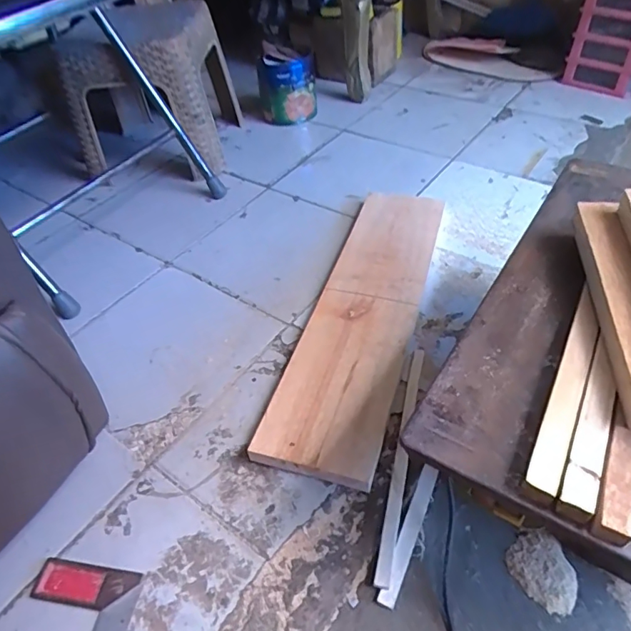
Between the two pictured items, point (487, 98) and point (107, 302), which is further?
point (487, 98)

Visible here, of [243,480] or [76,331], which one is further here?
[76,331]

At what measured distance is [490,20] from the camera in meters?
1.516

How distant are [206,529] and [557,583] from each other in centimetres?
39.3

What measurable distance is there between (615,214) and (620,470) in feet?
0.881

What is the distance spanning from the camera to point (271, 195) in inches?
43.08

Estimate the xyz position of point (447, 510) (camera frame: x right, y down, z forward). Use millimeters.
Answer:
(158, 233, 585)

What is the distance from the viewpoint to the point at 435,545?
562 millimetres

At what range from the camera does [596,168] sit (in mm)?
639

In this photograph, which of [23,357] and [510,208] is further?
[510,208]

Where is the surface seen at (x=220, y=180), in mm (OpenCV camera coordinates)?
(-217, -310, 1123)

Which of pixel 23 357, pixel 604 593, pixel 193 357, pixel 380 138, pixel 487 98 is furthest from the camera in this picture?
pixel 487 98

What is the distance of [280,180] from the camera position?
112.5cm

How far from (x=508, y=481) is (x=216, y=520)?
37.0 cm

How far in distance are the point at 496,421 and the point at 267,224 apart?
0.753 meters

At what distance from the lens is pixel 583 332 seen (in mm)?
426

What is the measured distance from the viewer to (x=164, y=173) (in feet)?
3.851

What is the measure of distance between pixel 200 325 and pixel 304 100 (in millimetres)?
774

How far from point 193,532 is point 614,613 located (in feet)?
1.511

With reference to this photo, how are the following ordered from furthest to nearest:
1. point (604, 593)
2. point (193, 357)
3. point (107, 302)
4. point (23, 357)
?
point (107, 302) → point (193, 357) → point (604, 593) → point (23, 357)

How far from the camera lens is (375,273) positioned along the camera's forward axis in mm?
836

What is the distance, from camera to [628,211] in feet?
1.529

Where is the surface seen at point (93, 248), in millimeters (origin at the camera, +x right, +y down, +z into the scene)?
(-442, -135, 978)
